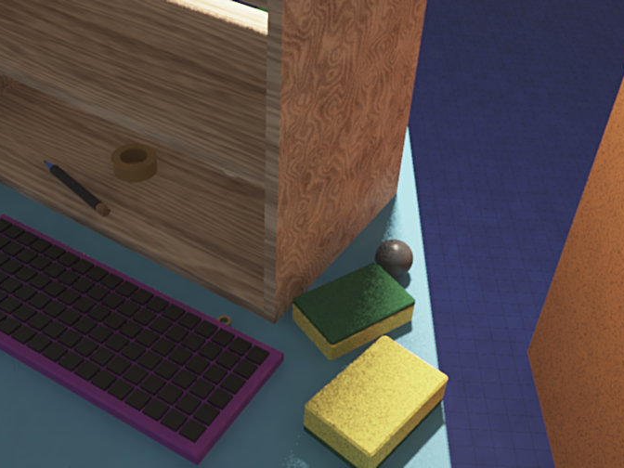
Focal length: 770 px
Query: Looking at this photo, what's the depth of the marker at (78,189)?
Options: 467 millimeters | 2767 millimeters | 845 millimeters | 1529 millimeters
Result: 845 millimeters
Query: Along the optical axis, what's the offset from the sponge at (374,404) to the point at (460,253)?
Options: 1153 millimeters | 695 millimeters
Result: 1153 millimeters
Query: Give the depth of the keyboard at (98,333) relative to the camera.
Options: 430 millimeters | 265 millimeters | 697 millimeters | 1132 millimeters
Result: 697 millimeters
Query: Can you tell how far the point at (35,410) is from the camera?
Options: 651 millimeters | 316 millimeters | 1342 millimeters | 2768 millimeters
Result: 651 millimeters
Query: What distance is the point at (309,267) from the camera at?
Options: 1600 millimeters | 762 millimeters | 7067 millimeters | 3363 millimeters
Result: 762 millimeters
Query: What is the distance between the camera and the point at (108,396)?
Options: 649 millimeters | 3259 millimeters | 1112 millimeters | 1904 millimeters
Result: 649 millimeters
